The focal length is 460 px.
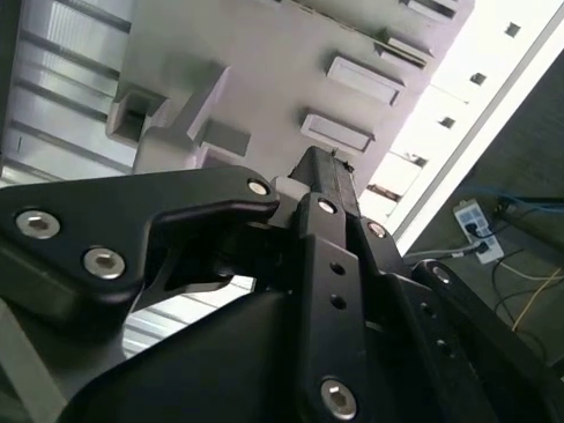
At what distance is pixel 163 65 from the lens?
34.4cm

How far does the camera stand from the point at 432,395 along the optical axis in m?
0.074

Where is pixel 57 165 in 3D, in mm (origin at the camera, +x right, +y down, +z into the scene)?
(-199, -41, 406)

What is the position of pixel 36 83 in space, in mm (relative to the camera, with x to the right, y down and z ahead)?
(-197, -102, 364)

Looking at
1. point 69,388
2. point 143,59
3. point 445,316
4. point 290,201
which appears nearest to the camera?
point 69,388

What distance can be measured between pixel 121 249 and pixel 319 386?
0.039 metres

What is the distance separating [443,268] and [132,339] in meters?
0.473

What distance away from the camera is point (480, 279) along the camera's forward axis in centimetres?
150.0

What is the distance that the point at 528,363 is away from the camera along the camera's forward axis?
99mm

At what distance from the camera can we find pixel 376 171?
1.280 feet

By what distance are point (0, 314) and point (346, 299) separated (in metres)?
0.058

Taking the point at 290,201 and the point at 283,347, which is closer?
the point at 283,347

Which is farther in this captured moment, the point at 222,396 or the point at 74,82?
the point at 74,82

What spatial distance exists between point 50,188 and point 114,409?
0.042 meters

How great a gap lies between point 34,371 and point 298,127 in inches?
12.34

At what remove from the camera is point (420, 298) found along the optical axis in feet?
0.318

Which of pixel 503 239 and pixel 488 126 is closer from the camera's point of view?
pixel 488 126

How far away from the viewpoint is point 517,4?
1.022 feet

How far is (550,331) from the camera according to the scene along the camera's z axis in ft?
5.262

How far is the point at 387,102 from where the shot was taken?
1.113 feet

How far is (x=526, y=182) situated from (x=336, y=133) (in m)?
1.149

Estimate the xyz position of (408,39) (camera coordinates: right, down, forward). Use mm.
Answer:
(90, -122, 320)

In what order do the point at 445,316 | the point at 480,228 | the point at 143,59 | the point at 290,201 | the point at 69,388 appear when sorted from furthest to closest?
the point at 480,228, the point at 143,59, the point at 290,201, the point at 445,316, the point at 69,388
